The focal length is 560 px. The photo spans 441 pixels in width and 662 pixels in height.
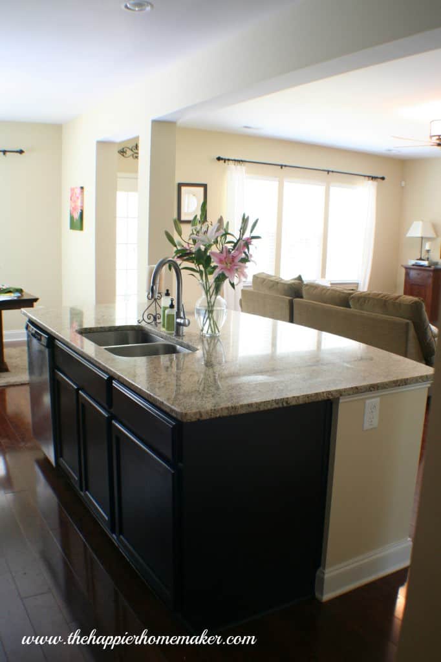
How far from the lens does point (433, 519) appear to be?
3.92ft

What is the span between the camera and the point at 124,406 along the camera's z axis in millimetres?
2238

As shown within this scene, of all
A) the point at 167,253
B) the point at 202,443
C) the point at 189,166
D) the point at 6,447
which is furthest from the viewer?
the point at 189,166

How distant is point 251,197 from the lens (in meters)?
8.01

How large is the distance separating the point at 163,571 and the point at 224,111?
17.4 feet

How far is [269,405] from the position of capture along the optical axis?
1.94 meters

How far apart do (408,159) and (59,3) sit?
293 inches

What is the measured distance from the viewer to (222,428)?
191 cm

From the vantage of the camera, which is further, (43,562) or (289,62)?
(289,62)

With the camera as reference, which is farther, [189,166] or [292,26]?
[189,166]

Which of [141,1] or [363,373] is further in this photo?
[141,1]

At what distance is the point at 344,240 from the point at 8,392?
606cm

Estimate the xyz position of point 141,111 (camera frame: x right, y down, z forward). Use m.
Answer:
(-0.69, -1.93, 4.94)

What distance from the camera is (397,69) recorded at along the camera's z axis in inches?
177

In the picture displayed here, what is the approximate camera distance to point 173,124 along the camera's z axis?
4.82m

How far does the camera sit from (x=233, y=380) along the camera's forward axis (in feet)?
7.16

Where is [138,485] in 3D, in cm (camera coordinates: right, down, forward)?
(-32, 60, 219)

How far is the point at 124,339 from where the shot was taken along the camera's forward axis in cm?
327

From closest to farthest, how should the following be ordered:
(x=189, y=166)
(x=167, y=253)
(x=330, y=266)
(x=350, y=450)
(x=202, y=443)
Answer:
(x=202, y=443) → (x=350, y=450) → (x=167, y=253) → (x=189, y=166) → (x=330, y=266)

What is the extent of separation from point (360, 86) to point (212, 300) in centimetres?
326

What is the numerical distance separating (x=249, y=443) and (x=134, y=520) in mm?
652

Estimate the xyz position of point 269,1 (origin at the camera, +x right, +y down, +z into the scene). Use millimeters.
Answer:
(271, -1831, 3125)

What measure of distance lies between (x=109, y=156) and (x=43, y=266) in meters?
1.97
